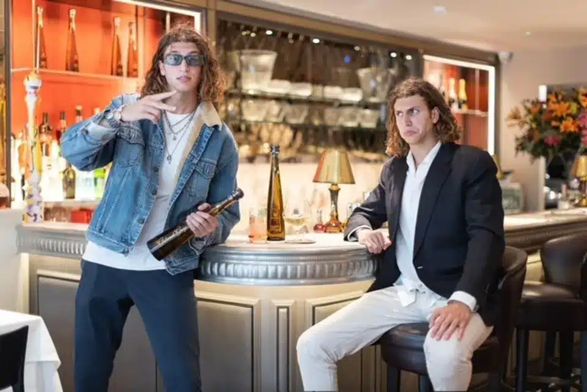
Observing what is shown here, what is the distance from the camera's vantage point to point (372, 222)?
285 cm

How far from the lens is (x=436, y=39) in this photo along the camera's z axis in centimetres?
675

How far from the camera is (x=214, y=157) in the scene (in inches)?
102

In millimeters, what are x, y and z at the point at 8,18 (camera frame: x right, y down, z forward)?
(-1318, -823, 3736)

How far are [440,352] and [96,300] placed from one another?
109 centimetres

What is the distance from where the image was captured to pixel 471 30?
630cm

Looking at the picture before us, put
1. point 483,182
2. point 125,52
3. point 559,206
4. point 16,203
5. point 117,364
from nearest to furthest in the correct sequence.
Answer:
point 483,182
point 117,364
point 16,203
point 125,52
point 559,206

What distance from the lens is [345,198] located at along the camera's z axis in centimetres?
633

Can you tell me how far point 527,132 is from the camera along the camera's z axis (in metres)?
5.50

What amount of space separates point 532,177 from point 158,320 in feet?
18.5

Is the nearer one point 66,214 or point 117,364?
point 117,364

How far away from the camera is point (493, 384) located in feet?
8.54

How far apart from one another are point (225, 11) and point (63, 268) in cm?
218

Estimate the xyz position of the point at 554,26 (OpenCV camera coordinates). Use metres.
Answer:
(1.97, -1.28, 6.08)

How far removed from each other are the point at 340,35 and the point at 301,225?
310cm

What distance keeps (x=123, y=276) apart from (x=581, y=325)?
74.1 inches

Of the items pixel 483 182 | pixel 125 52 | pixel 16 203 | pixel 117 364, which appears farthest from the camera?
pixel 125 52

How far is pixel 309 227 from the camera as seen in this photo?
15.8ft

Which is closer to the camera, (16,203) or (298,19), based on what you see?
(16,203)

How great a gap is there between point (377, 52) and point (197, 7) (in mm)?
1938

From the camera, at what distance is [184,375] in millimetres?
2516

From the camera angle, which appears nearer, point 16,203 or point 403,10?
point 16,203

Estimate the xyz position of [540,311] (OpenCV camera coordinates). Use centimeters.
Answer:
(100, 47, 326)
